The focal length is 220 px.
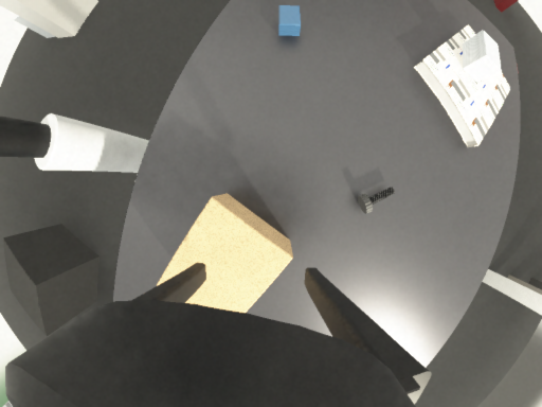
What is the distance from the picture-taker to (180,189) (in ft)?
0.696

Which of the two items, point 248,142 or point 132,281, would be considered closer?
point 248,142

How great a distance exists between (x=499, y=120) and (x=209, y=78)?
16.76 inches

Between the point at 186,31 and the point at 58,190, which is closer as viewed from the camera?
the point at 186,31

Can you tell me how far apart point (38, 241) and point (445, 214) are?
170.2 centimetres

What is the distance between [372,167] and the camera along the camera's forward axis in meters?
0.203

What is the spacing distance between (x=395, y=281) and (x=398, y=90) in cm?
22.0

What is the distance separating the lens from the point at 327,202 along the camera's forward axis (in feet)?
0.683

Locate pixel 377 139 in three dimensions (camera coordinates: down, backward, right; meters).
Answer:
(-0.066, -0.200, 0.110)

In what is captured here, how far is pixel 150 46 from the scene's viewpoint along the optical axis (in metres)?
0.904

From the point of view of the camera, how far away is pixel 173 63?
91.4cm

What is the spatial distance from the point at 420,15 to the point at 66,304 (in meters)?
1.740

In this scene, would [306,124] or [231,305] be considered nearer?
[231,305]

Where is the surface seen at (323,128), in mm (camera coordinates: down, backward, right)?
(-74, -201, 52)

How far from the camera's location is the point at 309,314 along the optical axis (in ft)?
0.724

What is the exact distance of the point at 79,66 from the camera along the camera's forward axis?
92.1 cm

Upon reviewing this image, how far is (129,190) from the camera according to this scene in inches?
38.90
